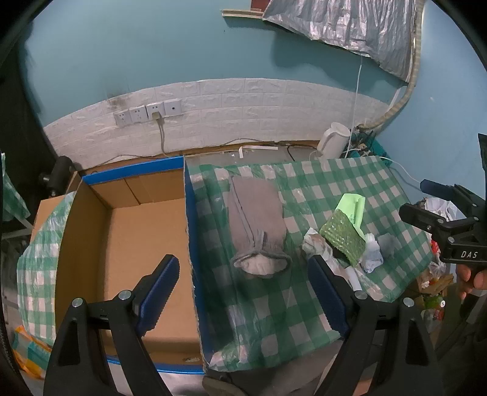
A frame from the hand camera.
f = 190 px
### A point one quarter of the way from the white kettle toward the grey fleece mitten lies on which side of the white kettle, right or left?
left

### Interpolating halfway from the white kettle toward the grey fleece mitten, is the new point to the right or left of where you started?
left

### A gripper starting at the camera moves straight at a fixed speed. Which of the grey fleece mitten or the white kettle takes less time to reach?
the grey fleece mitten

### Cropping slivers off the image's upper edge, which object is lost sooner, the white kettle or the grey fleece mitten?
the white kettle

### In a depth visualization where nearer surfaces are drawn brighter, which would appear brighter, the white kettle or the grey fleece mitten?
the grey fleece mitten

